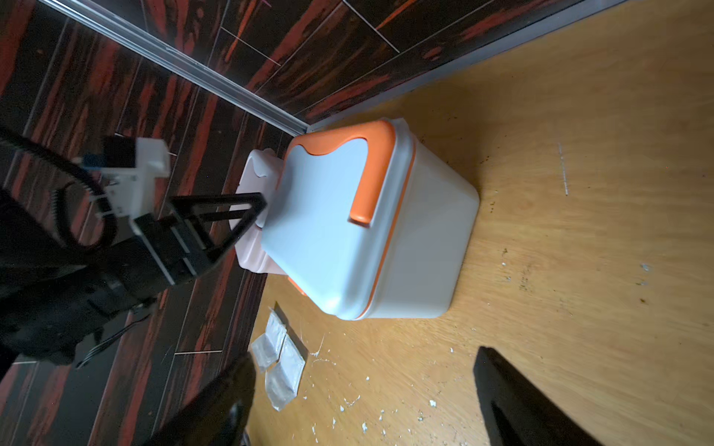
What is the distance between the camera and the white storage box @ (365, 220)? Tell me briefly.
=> Close to 7.2 in.
